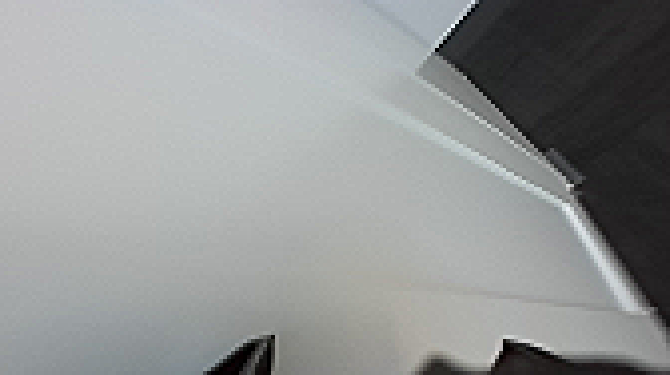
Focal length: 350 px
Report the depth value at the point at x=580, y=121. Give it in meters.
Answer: 0.812 m
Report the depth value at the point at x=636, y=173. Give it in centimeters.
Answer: 70.7 cm
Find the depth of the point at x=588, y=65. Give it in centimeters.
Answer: 83.2 cm
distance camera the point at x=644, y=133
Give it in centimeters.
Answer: 71.5 cm
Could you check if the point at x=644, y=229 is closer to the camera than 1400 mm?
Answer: Yep
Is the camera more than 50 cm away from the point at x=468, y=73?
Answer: Yep
